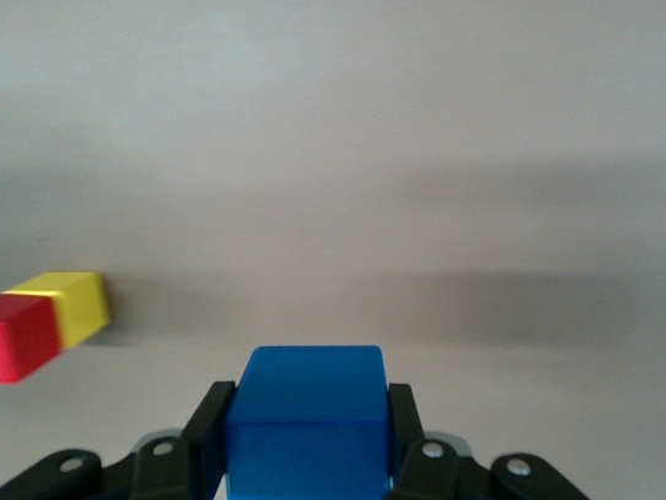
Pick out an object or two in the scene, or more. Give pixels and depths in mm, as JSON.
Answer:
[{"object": "block", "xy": [306, 433], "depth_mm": 134}]

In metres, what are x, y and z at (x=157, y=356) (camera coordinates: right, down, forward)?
(-0.156, 0.095, 0.427)

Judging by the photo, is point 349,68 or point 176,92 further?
point 176,92

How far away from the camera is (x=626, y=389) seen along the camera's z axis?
0.367 metres

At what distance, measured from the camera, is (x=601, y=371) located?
36.6cm

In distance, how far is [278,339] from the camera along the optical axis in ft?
1.321

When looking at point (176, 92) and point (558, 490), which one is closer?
point (558, 490)

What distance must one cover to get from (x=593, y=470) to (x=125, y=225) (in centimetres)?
44.3

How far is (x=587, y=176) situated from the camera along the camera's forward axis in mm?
326

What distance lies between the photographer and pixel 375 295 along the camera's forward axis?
0.378m

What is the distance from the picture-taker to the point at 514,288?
35.8 cm

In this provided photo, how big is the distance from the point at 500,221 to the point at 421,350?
122 millimetres

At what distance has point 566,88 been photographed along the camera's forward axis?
312mm

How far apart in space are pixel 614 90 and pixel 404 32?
147 mm

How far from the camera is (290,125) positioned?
0.348 m

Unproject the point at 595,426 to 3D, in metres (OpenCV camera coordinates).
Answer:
(0.215, 0.144, 0.380)

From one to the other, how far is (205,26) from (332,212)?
163mm

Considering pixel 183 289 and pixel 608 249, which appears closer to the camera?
pixel 608 249
